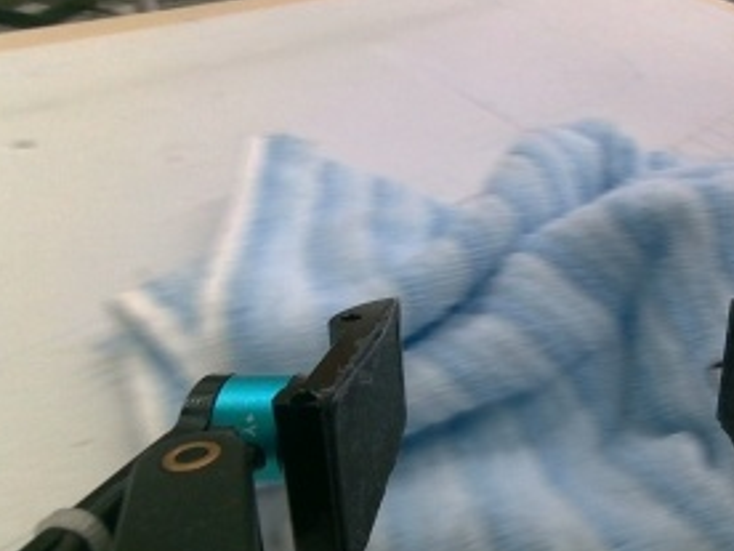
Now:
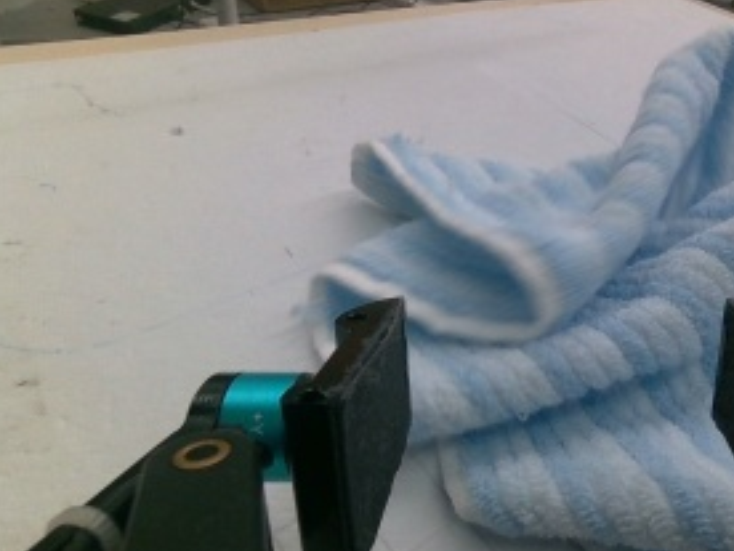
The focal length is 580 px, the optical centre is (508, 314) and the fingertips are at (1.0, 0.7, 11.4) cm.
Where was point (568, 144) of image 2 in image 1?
[463, 128]
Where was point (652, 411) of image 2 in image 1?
[516, 436]
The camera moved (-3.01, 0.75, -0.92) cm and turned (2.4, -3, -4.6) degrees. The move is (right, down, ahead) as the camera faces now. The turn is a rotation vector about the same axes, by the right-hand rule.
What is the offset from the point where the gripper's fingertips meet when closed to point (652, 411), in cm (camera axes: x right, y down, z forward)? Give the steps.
Same point in image 1: (516, 436)
Lens distortion: small
Corrected for the turn = (516, 436) rotated by (-2.4, 3, 4.6) degrees = (536, 463)
Disparity in x = 536 - 652 = -116 px
Pixels from centre = 536 - 508 = 28 px
Depth = (focal length × move right - pixels from centre × move ahead) / disparity = (580 × (-3.01) - 28 × (-0.92)) / (-116) = (-1745.8 - (-25.76)) / (-116) = -1720.04 / (-116) = 14.8 cm
Right of the camera = (x - centre x) × depth / focal length = (652 - 508) × 14.8 / 580 = 3.7 cm
Down from the camera = (y - centre y) × depth / focal length = (411 - 314) × 14.8 / 580 = 2.5 cm
From the fingertips = (right, down, depth) - fingertips = (3.7, 2.5, 14.8) - (1.0, 0.7, 11.4) = (2.7, 1.8, 3.4) cm
Between the fingers? no
